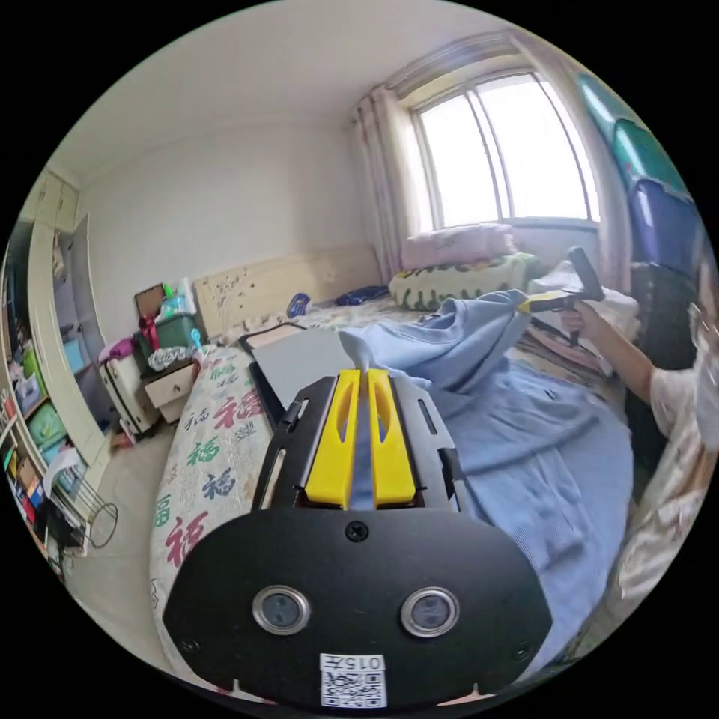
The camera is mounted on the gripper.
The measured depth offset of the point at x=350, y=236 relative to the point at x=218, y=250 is 2 ft.
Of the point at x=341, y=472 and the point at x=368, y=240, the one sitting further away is the point at x=368, y=240.
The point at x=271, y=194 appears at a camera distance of 5 ft.
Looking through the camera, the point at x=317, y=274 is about 7 ft away.
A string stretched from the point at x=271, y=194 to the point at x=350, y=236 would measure 3 ft.
